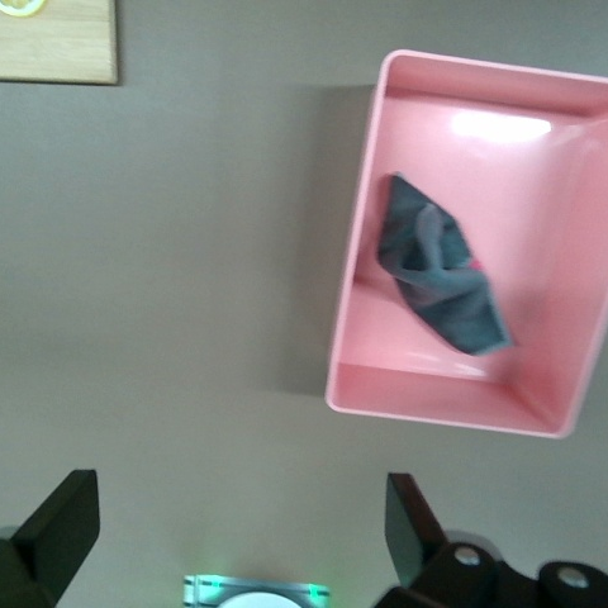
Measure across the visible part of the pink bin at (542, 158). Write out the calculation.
Physical size ≈ 32.7 cm
Opposite edges: (474, 425), (529, 69)
Size in pixels = √((529 - 474)² + (425 - 69)²) = 360 px
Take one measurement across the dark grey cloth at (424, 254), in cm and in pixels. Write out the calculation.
Physical size ≈ 18.7 cm
Opposite edges: (390, 191), (478, 353)
Size in pixels = √((478 - 390)² + (353 - 191)²) = 184 px
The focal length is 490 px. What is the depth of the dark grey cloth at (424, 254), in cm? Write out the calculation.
Depth = focal length × physical size / size in pixels = 490 × 18.7 / 184 = 49.8 cm
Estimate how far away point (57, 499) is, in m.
0.129
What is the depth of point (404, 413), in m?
0.481
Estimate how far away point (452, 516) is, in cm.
62.1
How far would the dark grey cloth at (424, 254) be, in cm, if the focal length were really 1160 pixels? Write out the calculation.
Depth = focal length × physical size / size in pixels = 1160 × 18.7 / 184 = 117.9 cm
